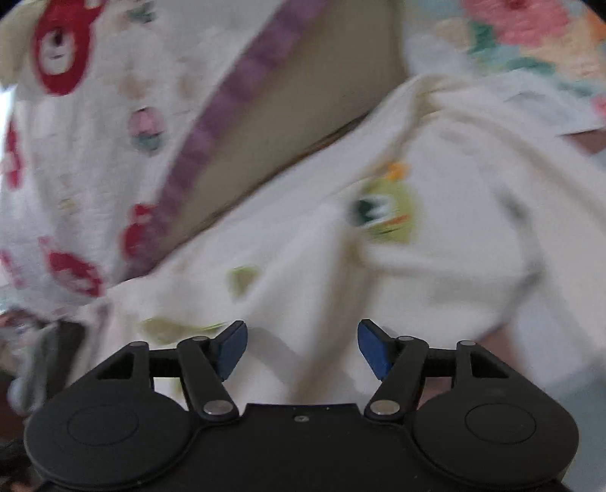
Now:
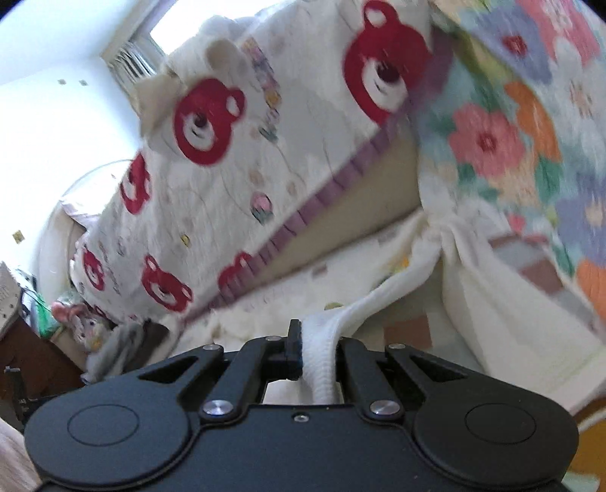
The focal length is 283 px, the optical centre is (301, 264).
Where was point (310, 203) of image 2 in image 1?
[217, 101]
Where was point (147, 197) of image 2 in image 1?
[25, 163]
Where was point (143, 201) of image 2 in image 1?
[22, 170]
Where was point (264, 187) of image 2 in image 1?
[144, 99]
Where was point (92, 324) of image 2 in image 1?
[20, 332]
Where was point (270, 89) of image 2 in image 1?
out of view
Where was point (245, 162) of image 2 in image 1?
[113, 68]
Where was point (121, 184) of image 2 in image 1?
[2, 158]
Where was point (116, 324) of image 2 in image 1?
[45, 324]
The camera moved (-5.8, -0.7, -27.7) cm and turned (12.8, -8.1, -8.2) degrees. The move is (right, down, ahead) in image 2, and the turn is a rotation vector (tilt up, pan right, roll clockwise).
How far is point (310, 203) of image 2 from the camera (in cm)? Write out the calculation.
Same point in image 1: (217, 101)
Lens distortion: too large to triangulate
Depth by eye ~ 64.9 cm
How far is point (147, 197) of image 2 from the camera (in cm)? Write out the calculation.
Same point in image 1: (25, 163)
Lens distortion: too large to triangulate
Depth by eye ~ 78.1 cm
